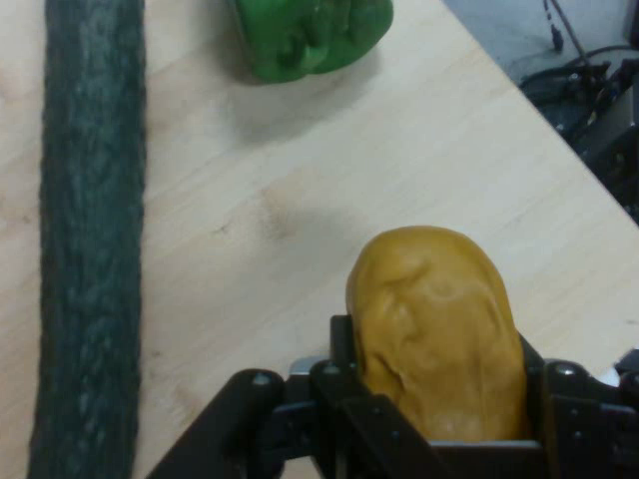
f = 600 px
<question>Let me know whether the point at x=320, y=388 is farther from the camera than 30 cm. Write 1 for yes and 0 for no.</question>
<answer>0</answer>
<question>Let me know whether the yellow-brown potato seen at x=437, y=332 is farther from the camera than 6 cm. Write 1 for yes and 0 for no.</question>
<answer>1</answer>
<question>Let me know whether the point at x=473, y=129 is farther from the camera than 13 cm. Write 1 for yes and 0 for no.</question>
<answer>1</answer>
<question>Let me know whether the point at x=332, y=202 is farther from the camera than 50 cm. Write 1 for yes and 0 for no.</question>
<answer>0</answer>
<question>Let me know whether the point at x=191, y=73 is farther from the camera than 20 cm. Write 1 for yes and 0 for no.</question>
<answer>1</answer>
<question>Let me know whether the point at x=314, y=323 is farther from the camera than 20 cm. Write 1 for yes and 0 for no.</question>
<answer>1</answer>
